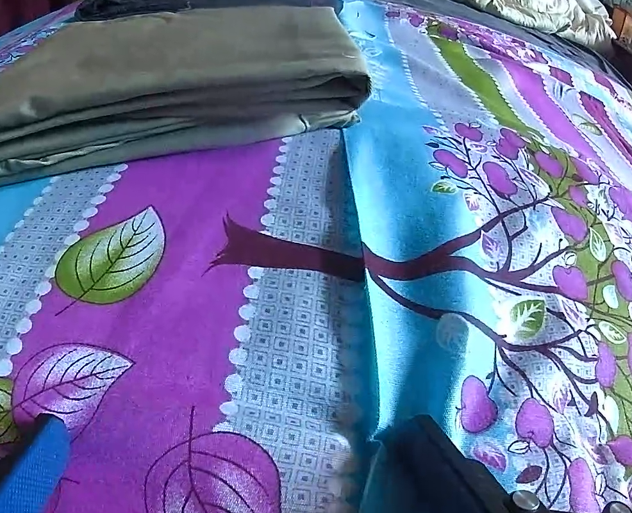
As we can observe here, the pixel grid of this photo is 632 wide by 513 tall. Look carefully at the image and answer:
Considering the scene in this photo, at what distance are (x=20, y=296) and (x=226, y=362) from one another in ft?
0.303

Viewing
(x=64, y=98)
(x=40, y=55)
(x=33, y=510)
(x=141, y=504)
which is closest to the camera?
(x=33, y=510)

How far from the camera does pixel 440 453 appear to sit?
0.283 ft

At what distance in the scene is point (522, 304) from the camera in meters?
0.154

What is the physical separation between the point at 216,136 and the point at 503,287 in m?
0.157

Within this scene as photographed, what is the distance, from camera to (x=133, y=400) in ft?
0.349

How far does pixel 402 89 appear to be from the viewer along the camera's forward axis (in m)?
0.292

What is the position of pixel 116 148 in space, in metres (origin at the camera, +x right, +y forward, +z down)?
(-0.102, 0.184, -0.060)

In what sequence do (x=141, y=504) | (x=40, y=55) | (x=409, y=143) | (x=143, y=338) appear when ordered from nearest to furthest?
(x=141, y=504)
(x=143, y=338)
(x=409, y=143)
(x=40, y=55)

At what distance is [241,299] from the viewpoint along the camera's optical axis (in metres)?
0.139

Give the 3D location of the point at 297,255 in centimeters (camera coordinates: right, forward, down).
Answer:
(-0.7, 15.6, 0.0)

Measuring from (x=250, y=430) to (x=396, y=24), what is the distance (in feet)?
1.780

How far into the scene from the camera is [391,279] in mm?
153

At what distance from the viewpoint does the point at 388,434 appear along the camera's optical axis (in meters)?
0.110

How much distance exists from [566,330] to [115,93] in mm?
236

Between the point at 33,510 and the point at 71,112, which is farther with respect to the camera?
the point at 71,112

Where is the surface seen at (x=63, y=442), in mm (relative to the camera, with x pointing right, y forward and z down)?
(-71, 86, 53)

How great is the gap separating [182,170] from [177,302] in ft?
0.271

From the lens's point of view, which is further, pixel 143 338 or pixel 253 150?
pixel 253 150

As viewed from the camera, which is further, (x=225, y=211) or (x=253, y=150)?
(x=253, y=150)

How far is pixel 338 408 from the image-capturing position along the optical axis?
0.115m

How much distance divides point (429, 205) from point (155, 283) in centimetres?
12.9

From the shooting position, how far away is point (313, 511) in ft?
0.302
